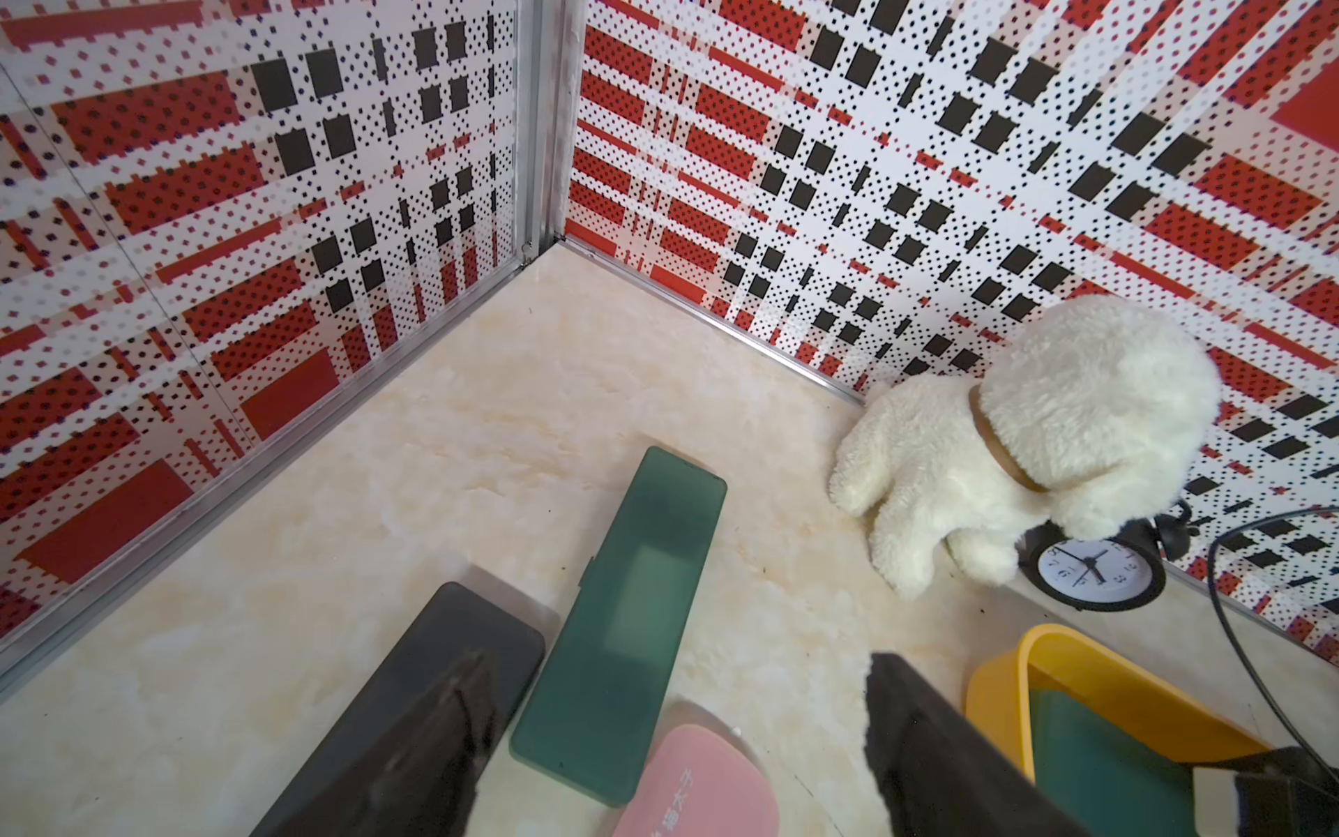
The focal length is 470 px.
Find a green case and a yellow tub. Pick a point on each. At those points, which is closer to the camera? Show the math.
Green case: at (593, 710), depth ~ 25.3 cm
Yellow tub: at (1057, 658), depth ~ 32.2 cm
Compare the depths: 25.3 < 32.2
Closer: green case
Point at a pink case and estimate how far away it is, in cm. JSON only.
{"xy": [704, 794], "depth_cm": 25.1}
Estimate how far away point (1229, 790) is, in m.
0.28
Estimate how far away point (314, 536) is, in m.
0.28
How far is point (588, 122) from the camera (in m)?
0.47
